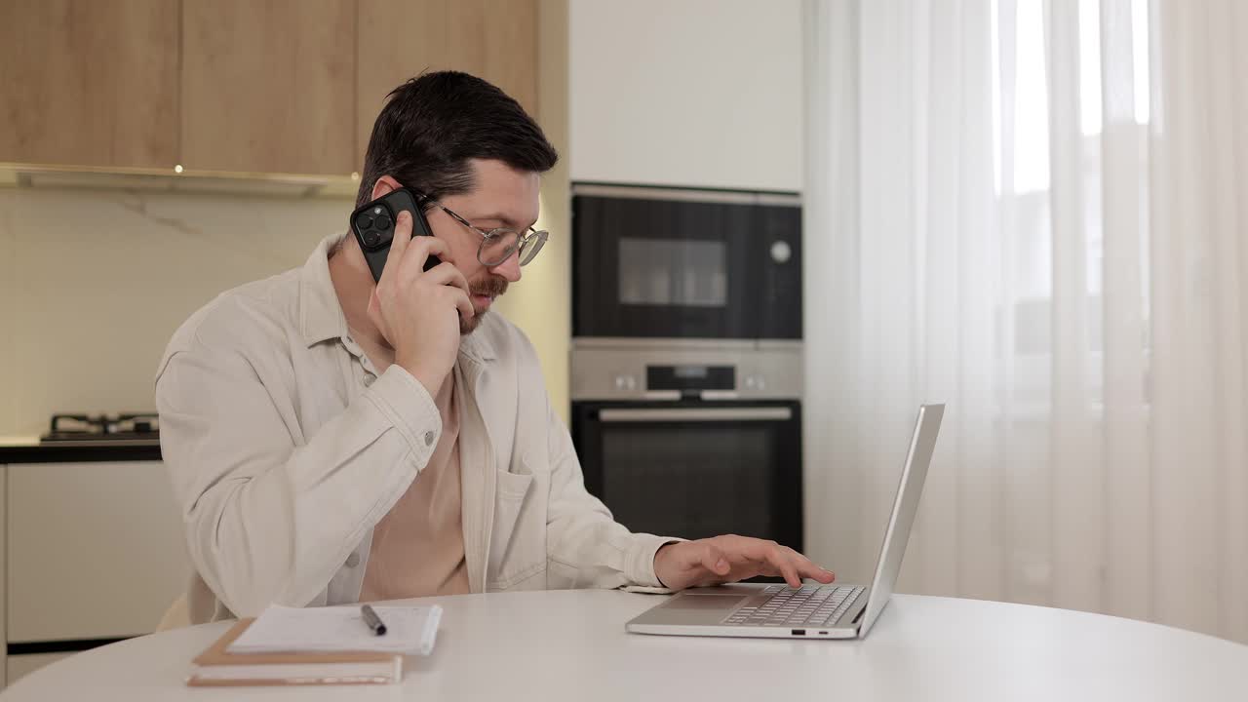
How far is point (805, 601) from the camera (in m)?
1.02
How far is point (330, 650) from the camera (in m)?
0.83
